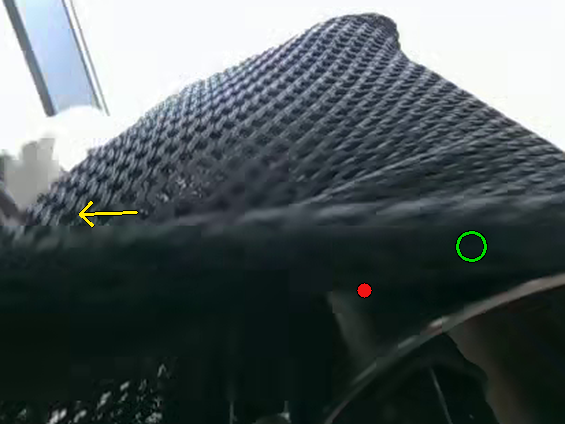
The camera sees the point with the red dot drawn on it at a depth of three inches.
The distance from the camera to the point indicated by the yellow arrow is four inches.
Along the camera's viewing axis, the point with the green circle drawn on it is three inches out.
